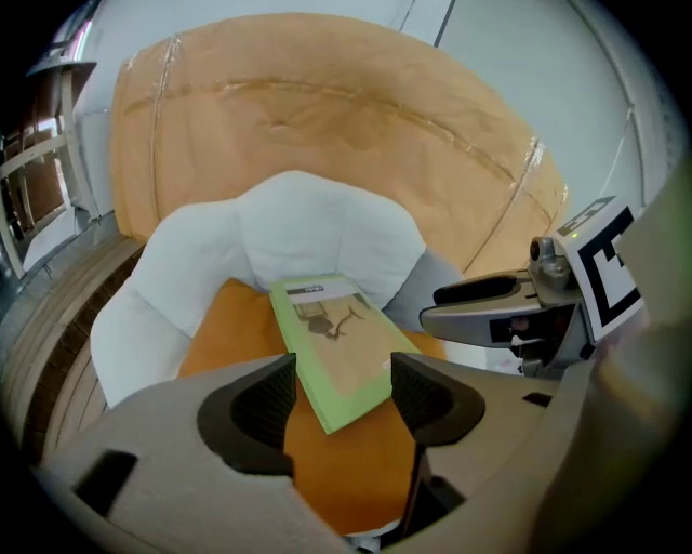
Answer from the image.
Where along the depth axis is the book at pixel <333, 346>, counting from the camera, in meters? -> 0.195
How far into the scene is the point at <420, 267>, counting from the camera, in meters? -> 0.395
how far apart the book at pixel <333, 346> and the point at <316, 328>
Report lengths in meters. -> 0.035
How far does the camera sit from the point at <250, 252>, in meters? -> 0.299
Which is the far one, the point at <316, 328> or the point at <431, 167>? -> point at <431, 167>
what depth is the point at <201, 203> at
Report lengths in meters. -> 0.244
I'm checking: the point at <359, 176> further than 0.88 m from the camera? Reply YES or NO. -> NO.
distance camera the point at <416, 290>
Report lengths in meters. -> 0.383
